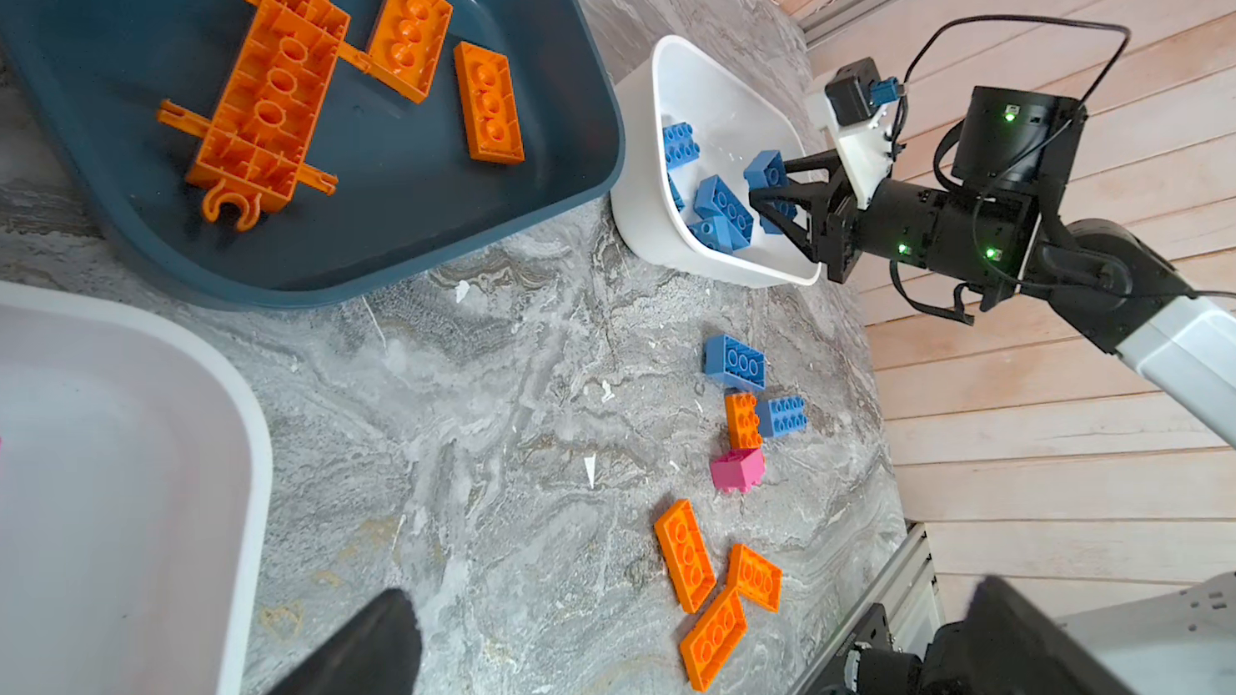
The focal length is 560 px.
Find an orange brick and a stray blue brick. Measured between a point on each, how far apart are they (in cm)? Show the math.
Orange brick: at (681, 539), depth: about 39.5 cm
Stray blue brick: at (736, 365), depth: about 47.9 cm
Difference across the image: about 11.3 cm
Depth difference = 47.9 - 39.5 = 8.4 cm
Straight-line distance = sqrt(difference across the image^2 + depth difference^2) = sqrt(11.3^2 + 8.4^2) = 14.1 cm
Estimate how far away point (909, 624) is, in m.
0.702
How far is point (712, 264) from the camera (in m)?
0.435
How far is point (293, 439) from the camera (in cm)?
23.8
